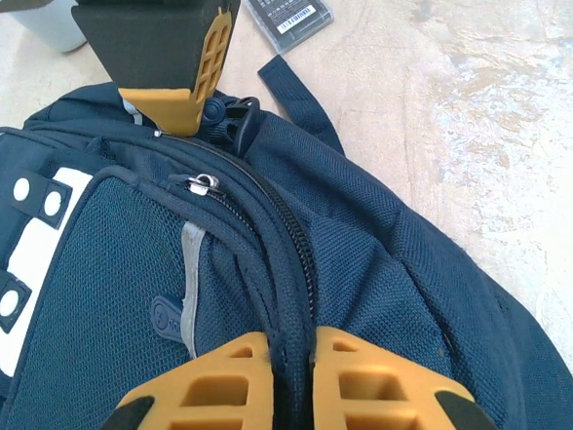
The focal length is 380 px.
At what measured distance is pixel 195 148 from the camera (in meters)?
0.167

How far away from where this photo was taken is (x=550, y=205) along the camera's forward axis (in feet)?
0.696

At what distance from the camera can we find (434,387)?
0.064 m

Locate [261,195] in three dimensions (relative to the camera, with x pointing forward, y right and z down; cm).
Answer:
(13.4, -0.9, -0.7)

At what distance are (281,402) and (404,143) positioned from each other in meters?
0.215

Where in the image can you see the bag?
(360, 241)

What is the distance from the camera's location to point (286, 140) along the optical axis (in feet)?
0.700

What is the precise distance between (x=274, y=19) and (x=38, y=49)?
0.337 meters

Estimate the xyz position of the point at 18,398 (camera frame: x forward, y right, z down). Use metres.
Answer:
(0.170, -0.120, 0.082)

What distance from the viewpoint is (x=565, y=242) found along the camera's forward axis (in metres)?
0.203

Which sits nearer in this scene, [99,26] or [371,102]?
[99,26]

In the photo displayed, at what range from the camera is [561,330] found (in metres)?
0.191

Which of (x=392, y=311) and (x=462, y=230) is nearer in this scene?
(x=392, y=311)

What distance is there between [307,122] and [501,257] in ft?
0.491

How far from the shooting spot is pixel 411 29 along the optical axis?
288 mm

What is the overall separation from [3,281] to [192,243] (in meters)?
0.150

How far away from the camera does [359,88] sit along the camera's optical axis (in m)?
0.286
